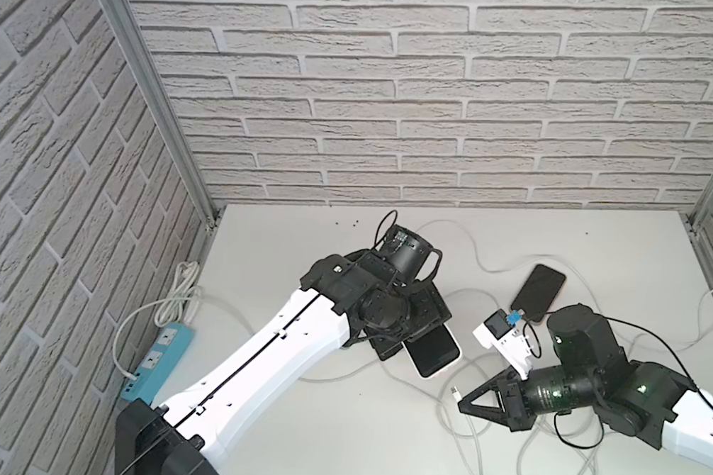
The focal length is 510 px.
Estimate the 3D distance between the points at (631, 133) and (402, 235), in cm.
70.7
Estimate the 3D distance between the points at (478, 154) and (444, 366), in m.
0.55
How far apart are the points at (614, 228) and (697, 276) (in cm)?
20.5
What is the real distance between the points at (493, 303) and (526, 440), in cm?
29.1
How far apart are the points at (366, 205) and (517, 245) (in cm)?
37.6
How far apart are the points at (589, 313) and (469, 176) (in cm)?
63.8
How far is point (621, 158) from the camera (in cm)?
113.9
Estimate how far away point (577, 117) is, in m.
1.06
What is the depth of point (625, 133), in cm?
109.0
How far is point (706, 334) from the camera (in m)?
1.02
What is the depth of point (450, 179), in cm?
118.3
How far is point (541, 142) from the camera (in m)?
1.10
